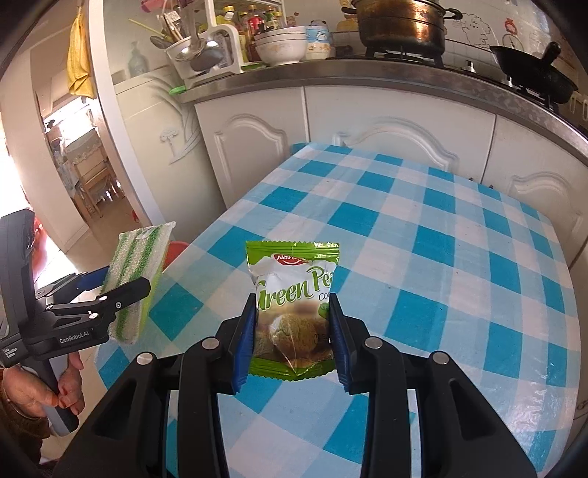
farther from lens, the point at x=155, y=179 or the snack wrapper near x=294, y=309	point at x=155, y=179
the point at x=437, y=185 camera depth (inches)	13.3
the point at x=402, y=347 camera depth (inches)	6.6
